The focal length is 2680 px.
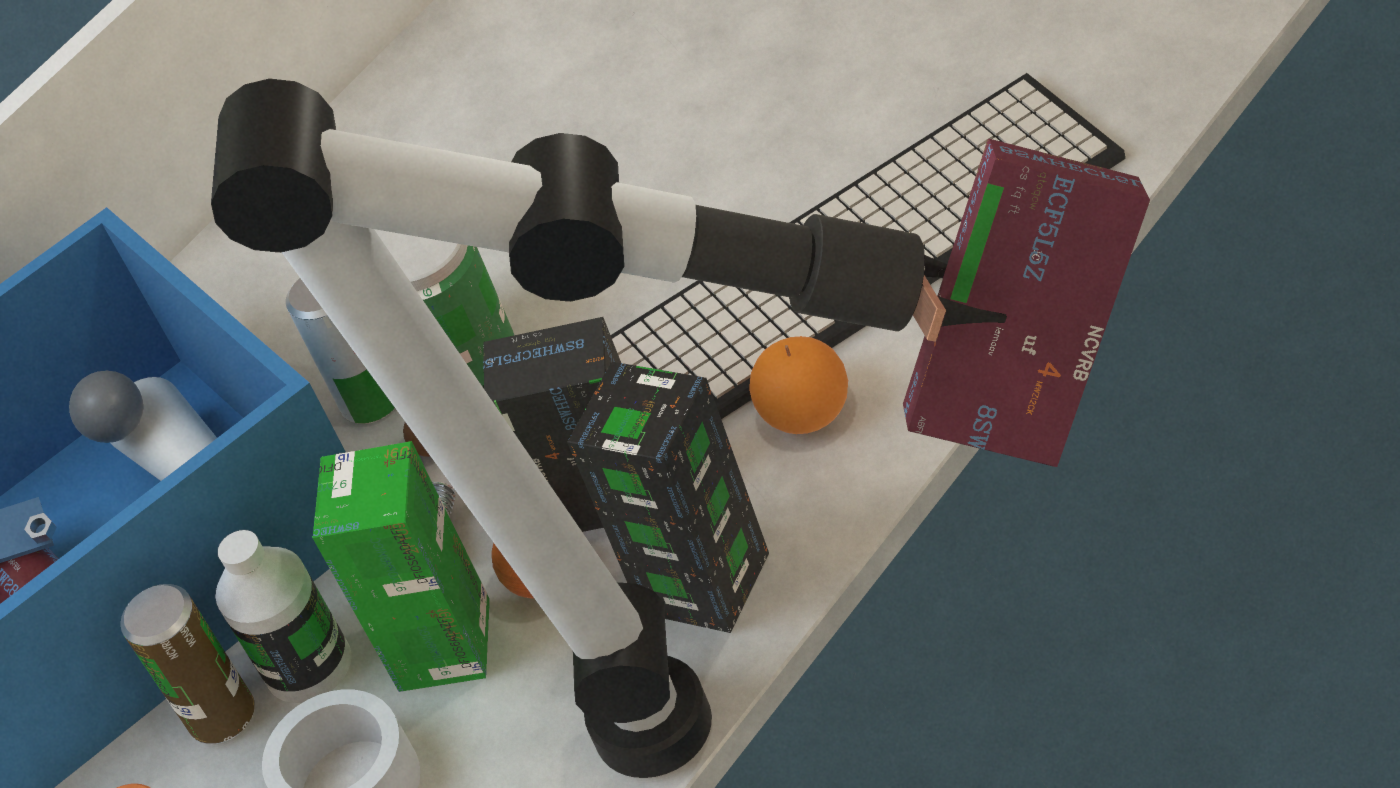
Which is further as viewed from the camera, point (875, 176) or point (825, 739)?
point (825, 739)

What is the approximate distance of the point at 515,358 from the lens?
193.0cm

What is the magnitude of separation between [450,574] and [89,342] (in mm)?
451

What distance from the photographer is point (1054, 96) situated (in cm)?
218.8

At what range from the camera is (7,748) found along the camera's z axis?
193.2 centimetres

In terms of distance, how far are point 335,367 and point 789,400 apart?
36.8 centimetres

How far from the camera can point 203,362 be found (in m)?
2.166

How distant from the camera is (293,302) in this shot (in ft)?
6.773

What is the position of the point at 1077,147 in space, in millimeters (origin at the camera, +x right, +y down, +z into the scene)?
(302, -197, 2143)

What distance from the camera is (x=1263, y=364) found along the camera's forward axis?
2.773 meters

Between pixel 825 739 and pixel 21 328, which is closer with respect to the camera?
pixel 21 328

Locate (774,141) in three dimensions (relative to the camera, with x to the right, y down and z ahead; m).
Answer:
(0.063, -0.212, 2.253)

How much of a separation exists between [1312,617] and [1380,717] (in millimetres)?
130

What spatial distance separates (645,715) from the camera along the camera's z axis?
5.948ft

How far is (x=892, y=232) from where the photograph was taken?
5.104 feet

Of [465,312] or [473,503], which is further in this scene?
[465,312]

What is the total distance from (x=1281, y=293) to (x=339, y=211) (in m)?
1.584
